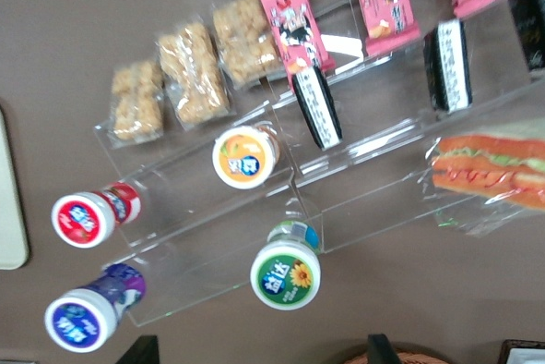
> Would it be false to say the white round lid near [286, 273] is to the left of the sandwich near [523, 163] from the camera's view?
no
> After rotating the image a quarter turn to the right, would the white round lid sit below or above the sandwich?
above
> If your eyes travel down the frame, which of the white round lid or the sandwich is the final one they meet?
the white round lid
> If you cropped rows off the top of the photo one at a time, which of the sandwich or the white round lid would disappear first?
the sandwich
